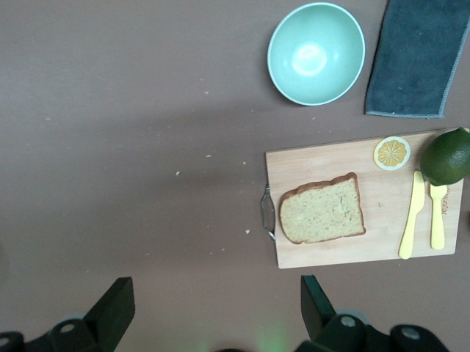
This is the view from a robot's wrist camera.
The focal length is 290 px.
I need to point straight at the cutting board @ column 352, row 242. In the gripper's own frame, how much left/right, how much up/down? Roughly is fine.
23 centimeters right and 10 centimeters down
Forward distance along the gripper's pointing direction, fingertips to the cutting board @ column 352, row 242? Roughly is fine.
35 centimeters
